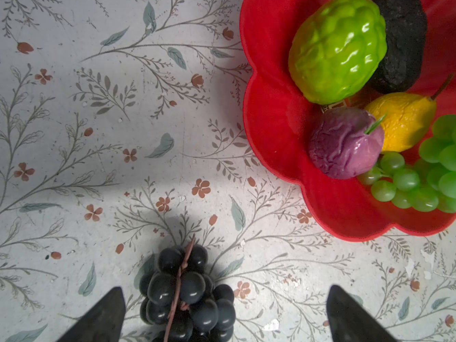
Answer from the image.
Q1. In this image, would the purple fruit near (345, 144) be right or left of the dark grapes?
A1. right

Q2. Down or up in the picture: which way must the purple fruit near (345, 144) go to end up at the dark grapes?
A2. down

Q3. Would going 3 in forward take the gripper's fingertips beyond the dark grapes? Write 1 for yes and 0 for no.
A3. 1

